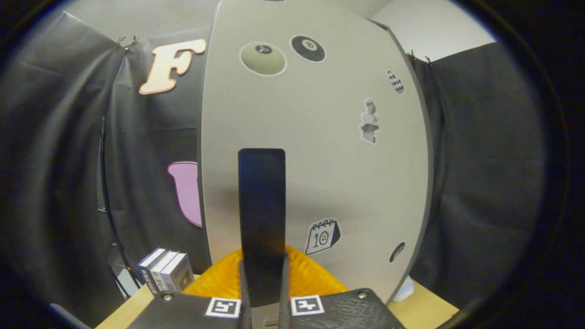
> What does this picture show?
A gripper with orange parts is in front of a silver-grey door or panel with a dark vertical handle and several stickers or magnets, with black sheeting hung on both sides.
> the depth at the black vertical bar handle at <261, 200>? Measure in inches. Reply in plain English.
That's 4.6 in.
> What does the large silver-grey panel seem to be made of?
Metal, by the look of it
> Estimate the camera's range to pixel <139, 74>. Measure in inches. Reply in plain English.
19.4 in.
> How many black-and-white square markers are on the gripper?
Two
